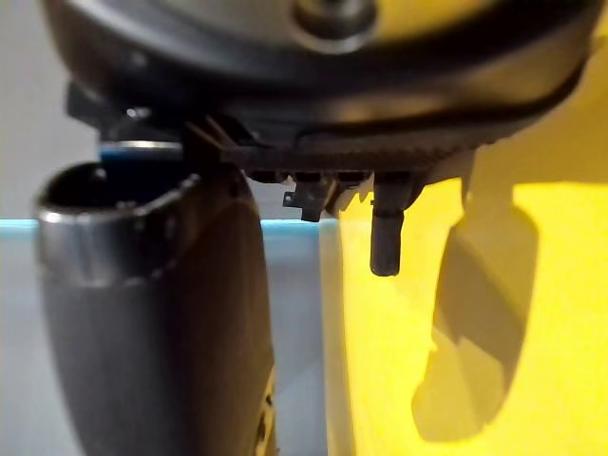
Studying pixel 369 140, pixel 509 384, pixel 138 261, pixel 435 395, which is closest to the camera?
pixel 138 261

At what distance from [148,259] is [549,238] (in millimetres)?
87

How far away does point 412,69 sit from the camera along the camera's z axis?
46mm

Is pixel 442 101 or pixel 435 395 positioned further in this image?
pixel 435 395

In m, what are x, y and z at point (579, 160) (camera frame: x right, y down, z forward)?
(0.060, -0.017, 0.064)

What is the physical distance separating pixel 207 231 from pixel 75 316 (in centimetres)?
2.1

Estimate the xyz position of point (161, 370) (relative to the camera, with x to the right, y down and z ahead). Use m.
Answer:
(-0.022, 0.020, 0.042)

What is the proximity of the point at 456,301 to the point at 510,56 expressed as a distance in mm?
87

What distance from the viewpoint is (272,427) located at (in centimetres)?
7.8

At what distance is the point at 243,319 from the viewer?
61mm

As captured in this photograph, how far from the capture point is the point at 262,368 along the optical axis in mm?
70

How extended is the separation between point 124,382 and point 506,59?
0.076 m

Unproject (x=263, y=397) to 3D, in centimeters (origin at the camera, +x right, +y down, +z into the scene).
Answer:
(-1.2, 4.1, 7.2)

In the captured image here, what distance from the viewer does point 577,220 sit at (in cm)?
6.5

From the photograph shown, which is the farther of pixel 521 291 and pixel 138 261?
pixel 521 291

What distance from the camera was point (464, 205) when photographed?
0.340 feet

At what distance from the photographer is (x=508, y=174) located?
83 mm

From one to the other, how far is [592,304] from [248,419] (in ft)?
0.261

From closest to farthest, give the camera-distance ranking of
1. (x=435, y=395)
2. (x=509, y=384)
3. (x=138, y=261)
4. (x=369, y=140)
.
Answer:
(x=138, y=261), (x=369, y=140), (x=509, y=384), (x=435, y=395)

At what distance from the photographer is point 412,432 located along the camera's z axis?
146mm

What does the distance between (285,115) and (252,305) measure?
4.1 centimetres

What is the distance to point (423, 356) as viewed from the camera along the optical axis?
13.6 centimetres
